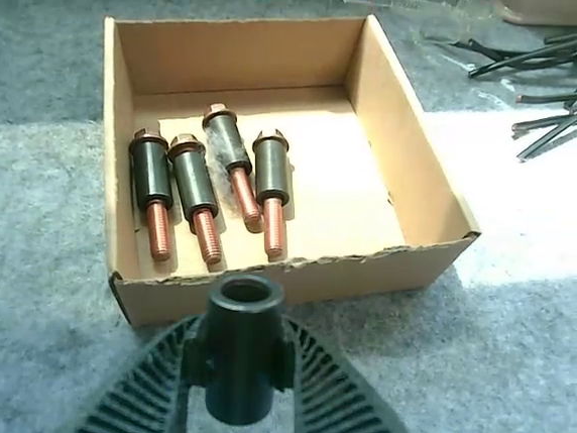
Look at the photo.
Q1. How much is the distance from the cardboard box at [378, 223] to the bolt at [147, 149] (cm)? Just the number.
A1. 13.1

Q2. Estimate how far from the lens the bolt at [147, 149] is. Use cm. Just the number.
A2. 23.8

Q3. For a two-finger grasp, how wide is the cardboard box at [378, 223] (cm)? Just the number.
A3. 15.1

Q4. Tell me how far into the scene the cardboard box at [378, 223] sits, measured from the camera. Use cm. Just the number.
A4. 25.2

